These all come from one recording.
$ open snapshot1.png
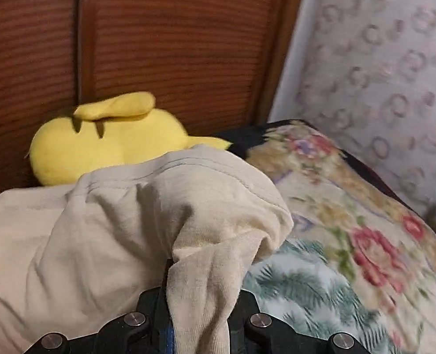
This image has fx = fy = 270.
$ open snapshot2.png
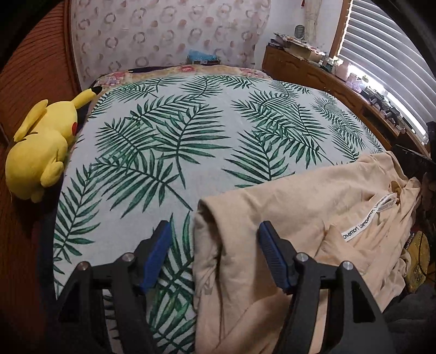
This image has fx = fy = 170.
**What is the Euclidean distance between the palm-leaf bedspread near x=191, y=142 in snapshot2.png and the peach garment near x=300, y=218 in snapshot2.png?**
That's roughly 5.4in.

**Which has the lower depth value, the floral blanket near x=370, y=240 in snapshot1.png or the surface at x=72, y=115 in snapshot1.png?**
I'd say the surface at x=72, y=115 in snapshot1.png.

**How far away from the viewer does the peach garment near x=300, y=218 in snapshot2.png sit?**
About 4.8in from the camera.

